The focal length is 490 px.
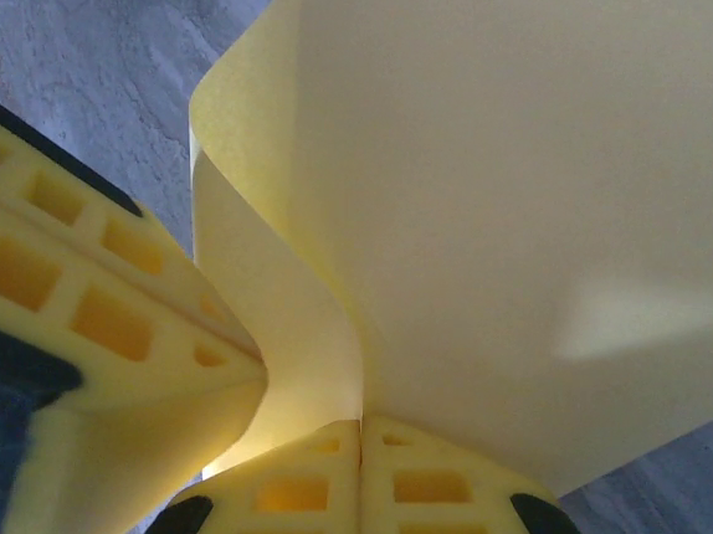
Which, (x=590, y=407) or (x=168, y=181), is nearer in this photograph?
(x=590, y=407)

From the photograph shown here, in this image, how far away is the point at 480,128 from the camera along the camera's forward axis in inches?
2.96

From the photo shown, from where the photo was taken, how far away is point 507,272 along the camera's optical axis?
7.6 centimetres

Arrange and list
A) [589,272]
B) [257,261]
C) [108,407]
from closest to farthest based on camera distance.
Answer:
[108,407], [589,272], [257,261]

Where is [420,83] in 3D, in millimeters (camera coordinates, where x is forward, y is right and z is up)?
(78, 10, 30)

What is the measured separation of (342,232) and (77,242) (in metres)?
0.04

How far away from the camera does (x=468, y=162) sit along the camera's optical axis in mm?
77

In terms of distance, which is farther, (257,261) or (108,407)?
(257,261)

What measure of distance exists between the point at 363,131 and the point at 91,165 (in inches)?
3.19

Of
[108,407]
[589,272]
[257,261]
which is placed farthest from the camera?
[257,261]

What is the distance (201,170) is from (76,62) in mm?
52

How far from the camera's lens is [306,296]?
0.307 ft

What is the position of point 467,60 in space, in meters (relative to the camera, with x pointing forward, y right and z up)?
(0.074, 0.017, 0.032)

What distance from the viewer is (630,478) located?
0.07m

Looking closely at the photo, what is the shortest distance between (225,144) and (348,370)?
2.04 inches

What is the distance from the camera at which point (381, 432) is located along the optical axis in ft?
0.27

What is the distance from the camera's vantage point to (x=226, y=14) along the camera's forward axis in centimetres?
9.6

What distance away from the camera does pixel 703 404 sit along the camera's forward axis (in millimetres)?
66

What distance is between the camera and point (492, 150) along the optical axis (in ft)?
0.24

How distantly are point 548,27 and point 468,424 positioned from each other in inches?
2.49

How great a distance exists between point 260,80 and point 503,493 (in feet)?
0.27

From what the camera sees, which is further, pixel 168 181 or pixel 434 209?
pixel 168 181

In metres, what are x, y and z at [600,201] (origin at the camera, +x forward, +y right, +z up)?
(0.069, 0.035, 0.009)
